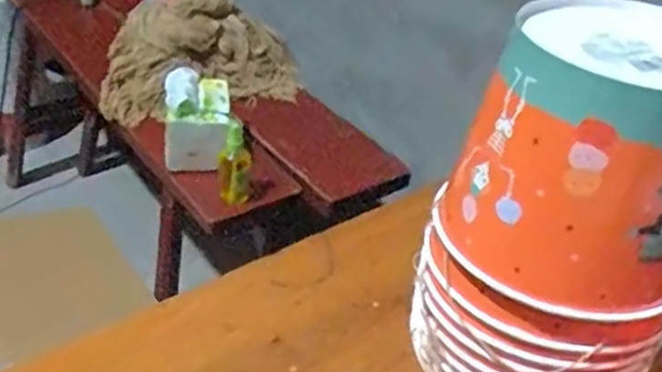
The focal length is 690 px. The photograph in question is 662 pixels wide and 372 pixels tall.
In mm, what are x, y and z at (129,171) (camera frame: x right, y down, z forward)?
(-551, -39, 1869)

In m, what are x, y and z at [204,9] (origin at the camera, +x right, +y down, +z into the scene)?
(-0.214, -0.296, 1.176)

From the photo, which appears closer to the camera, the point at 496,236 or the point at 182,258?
the point at 496,236

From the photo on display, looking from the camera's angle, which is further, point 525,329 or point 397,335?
point 397,335

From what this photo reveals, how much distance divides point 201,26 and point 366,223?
0.655m

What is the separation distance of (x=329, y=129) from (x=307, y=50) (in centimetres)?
19.4

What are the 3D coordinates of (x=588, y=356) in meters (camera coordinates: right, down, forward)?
(0.154, 0.103, 0.423)

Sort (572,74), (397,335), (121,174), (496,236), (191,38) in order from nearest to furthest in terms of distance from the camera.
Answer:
(572,74), (496,236), (397,335), (191,38), (121,174)

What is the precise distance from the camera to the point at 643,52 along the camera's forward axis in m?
0.410

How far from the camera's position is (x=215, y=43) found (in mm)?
1196

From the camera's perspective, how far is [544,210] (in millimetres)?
390

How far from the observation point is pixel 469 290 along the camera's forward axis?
0.441 metres

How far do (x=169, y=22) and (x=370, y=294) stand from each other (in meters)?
0.731

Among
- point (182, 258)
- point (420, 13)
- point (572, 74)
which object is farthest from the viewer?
point (420, 13)

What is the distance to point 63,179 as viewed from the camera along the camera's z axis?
5.884 feet

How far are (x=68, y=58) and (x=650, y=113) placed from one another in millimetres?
1582

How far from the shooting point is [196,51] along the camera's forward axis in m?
1.166

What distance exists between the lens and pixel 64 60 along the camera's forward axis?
1.691 meters

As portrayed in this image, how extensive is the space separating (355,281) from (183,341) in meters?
0.158

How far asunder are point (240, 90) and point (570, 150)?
0.899 m

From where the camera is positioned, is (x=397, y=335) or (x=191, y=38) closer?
(x=397, y=335)

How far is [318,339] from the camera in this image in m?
0.524

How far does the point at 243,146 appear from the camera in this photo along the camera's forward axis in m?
0.927
